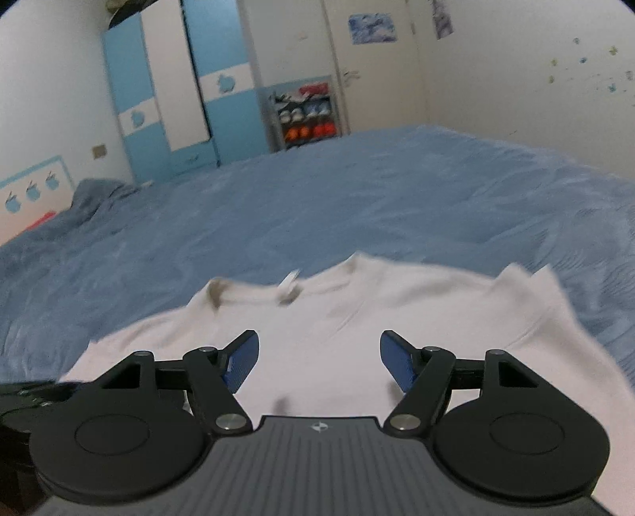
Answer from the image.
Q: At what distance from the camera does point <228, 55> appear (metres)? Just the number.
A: 1.625
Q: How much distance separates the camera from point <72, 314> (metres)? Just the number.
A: 0.425
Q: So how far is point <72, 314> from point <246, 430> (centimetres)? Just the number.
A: 58.3
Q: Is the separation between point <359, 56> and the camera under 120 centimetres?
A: no
